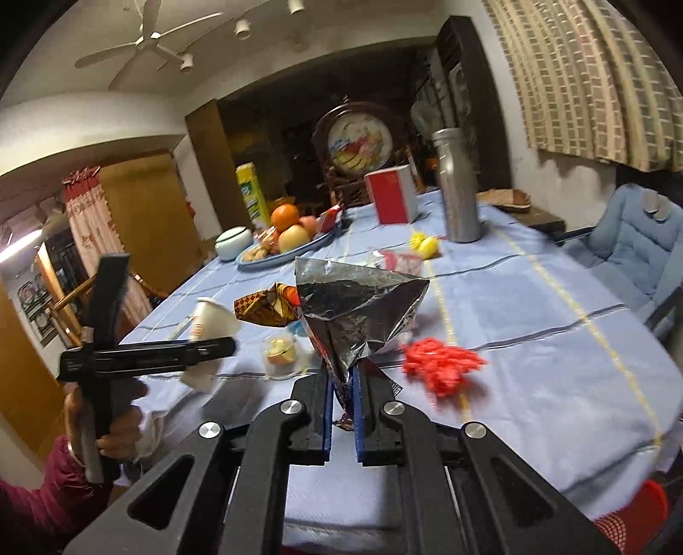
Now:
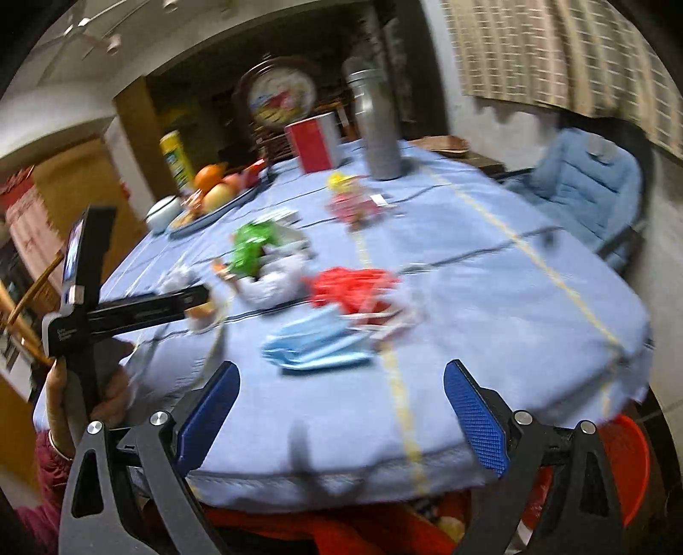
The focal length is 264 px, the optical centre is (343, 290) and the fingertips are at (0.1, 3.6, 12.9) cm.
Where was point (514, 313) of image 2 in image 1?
[579, 393]
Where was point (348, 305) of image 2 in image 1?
[439, 379]
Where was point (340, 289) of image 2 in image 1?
[432, 364]
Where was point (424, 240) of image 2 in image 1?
[503, 315]
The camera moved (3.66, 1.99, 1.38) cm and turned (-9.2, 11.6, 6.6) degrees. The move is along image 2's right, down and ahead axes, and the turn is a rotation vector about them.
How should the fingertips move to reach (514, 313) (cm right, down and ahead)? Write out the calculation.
In image 1: (579, 393)
Lens distortion: too large to triangulate
Estimated depth ≈ 16.4 cm
Right of the camera ≈ 12.6 cm
Down from the camera ≈ 1.6 cm
Offset = (right, down, depth) - fingertips = (12.6, 1.6, 16.4) - (0.1, 3.6, 12.9) = (12.5, -2.0, 3.5) cm
If I closed now, would that point be between the fingertips? no
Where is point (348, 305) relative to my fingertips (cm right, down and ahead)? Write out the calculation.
In image 1: (439, 379)
Lens distortion: too large to triangulate
Estimated depth ≈ 18.1 cm
Right of the camera = (x - centre x) · depth / focal length = (348 - 343) · 18.1 / 264 = 0.3 cm
Down from the camera = (y - centre y) · depth / focal length = (305 - 290) · 18.1 / 264 = 1.0 cm
Offset = (right, down, depth) - fingertips = (0.3, 1.0, 18.1) - (0.1, 3.6, 12.9) = (0.2, -2.6, 5.2) cm
If I closed now, would that point be between the fingertips? no
